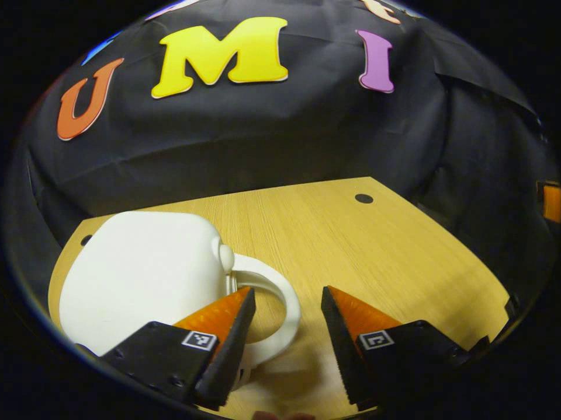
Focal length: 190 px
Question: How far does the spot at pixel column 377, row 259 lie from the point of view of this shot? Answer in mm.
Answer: 300 mm

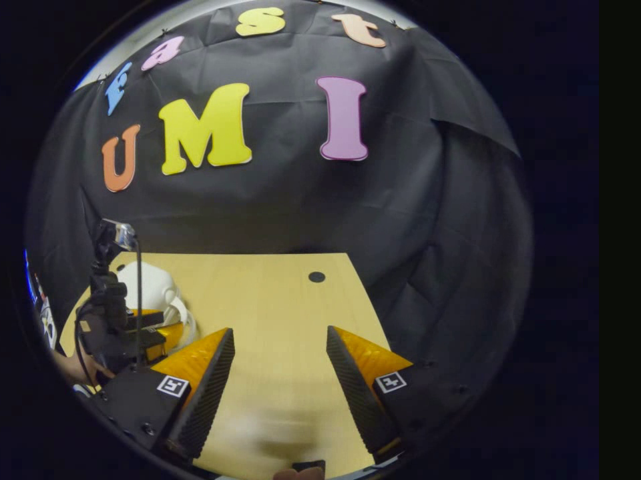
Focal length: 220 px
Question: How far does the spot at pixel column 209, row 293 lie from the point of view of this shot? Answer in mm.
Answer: 610 mm

